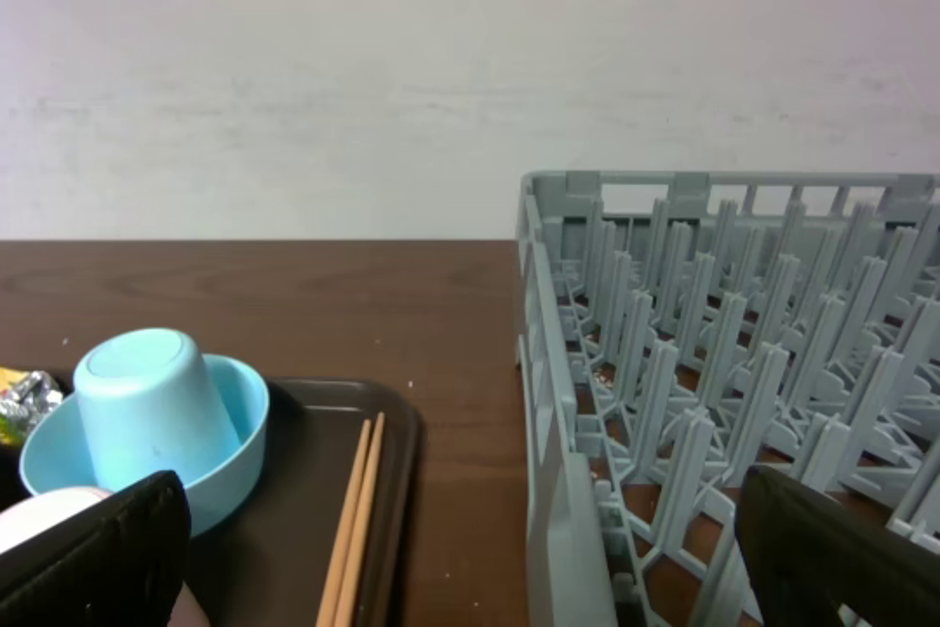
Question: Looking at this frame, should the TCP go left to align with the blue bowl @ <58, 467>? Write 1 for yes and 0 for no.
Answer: 1

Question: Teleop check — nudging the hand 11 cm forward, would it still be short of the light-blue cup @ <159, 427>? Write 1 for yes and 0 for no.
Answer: 1

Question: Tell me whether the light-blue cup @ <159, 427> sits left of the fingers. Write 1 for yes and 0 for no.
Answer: 1

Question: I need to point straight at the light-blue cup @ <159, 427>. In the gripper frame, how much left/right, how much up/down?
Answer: left 13.8 cm, down 9.0 cm

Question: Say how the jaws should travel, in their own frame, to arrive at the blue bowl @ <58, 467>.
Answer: left 19.9 cm, down 11.9 cm, forward 15.2 cm

